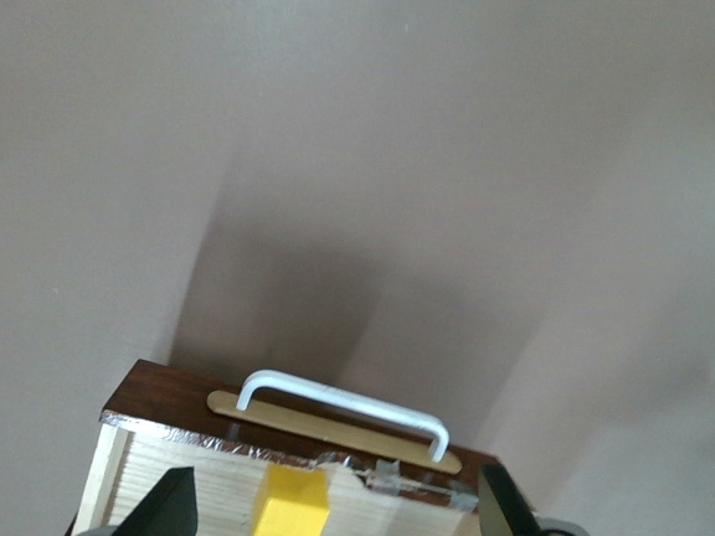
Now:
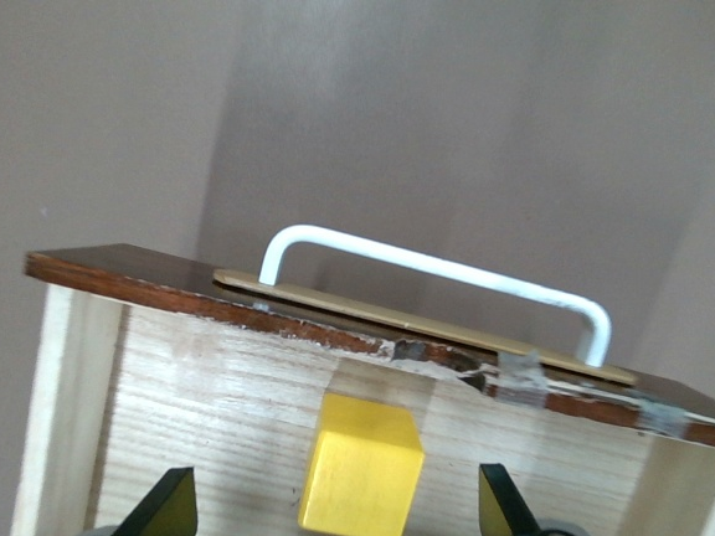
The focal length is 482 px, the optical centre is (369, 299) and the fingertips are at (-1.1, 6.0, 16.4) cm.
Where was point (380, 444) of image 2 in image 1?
[302, 505]
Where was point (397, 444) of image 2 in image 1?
[313, 505]
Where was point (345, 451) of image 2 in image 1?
[281, 509]
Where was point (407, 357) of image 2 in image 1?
[323, 462]
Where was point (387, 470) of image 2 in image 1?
[306, 520]
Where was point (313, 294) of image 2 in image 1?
[270, 417]
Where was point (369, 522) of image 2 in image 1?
out of view
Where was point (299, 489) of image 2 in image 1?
[247, 516]
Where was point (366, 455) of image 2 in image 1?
[294, 512]
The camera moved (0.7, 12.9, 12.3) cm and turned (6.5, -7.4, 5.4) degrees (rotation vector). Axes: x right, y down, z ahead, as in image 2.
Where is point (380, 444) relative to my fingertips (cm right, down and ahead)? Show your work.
Same point in image 1: (302, 505)
Lens distortion: small
Corrected for the turn = (302, 505) rotated by (-6.5, 7.4, -5.4) degrees = (386, 574)
Shift in y = 574 − 444 = 130 px
Pixels from centre = 574 − 299 = 275 px
Depth = (focal length × move down − pixels from centre × move ahead) / shift = (482 × 12.9 − 275 × 12.3) / 130 = (6217.8 − 3382.5) / 130 = 2835.3 / 130 = 21.8 cm
Right of the camera = (x − centre x) × depth / focal length = (380 − 369) × 21.8 / 482 = 0.5 cm
Down from the camera = (y − centre y) × depth / focal length = (444 − 299) × 21.8 / 482 = 6.6 cm
From the fingertips = (right, down, depth) − fingertips = (0.5, 6.6, 21.8) − (-1.1, 6.0, 16.4) = (1.6, 0.6, 5.4) cm
Between the fingers? no
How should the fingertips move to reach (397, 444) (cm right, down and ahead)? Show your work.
Same point in image 1: (313, 505)
Lens distortion: small
Corrected for the turn = (313, 505) rotated by (-6.5, 7.4, -5.4) degrees = (397, 574)
Shift in y = 574 − 444 = 130 px
Pixels from centre = 574 − 299 = 275 px
Depth = (focal length × move down − pixels from centre × move ahead) / shift = (482 × 12.9 − 275 × 12.3) / 130 = (6217.8 − 3382.5) / 130 = 2835.3 / 130 = 21.8 cm
Right of the camera = (x − centre x) × depth / focal length = (397 − 369) × 21.8 / 482 = 1.3 cm
Down from the camera = (y − centre y) × depth / focal length = (444 − 299) × 21.8 / 482 = 6.6 cm
From the fingertips = (right, down, depth) − fingertips = (1.3, 6.6, 21.8) − (-1.1, 6.0, 16.4) = (2.4, 0.6, 5.4) cm
Between the fingers? no
